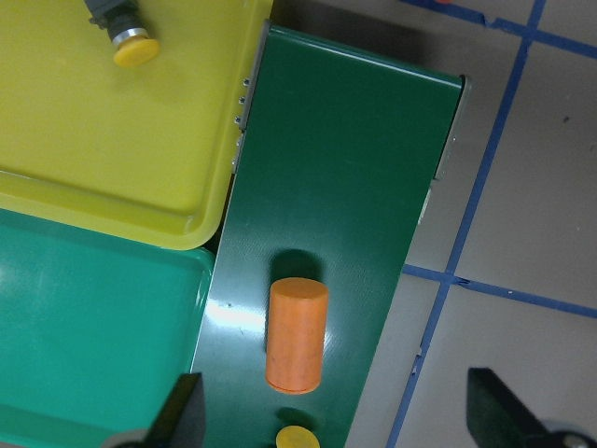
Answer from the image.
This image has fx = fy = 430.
Question: Tell me how much farther the gripper must advance to line up with the cylinder at 297,316. Report lengths in mm. No need to be exact. Answer in a sentence.
Answer: In the gripper's forward direction, the gap from the tips to the cylinder at 297,316 measures 170 millimetres.

Question: Is the cylinder at 297,316 sitting left or right of the fingertips? Answer in a sentence.
Answer: In the photo, the cylinder at 297,316 is found to the left of the gripper.

